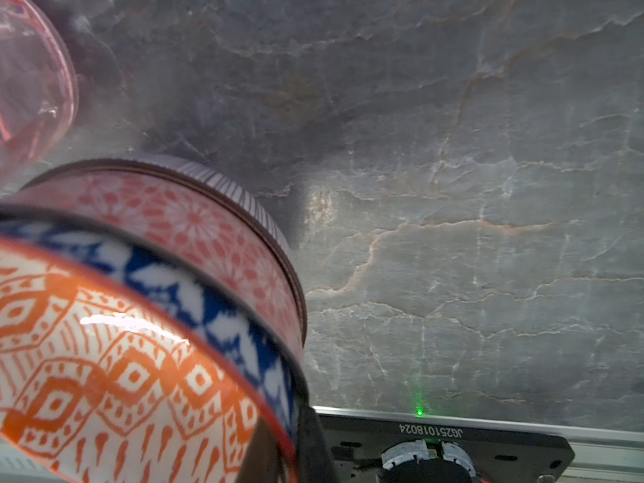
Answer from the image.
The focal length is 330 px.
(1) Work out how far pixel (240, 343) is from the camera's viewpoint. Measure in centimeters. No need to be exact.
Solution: It's 7 cm away.
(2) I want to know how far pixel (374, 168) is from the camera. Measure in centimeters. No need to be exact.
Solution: Depth: 15 cm.
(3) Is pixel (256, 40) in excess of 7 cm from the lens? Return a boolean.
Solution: true
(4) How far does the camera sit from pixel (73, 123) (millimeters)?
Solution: 134 mm.
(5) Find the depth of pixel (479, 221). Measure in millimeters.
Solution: Approximately 165 mm.
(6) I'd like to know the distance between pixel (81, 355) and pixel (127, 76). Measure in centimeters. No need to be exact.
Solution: The distance is about 11 cm.
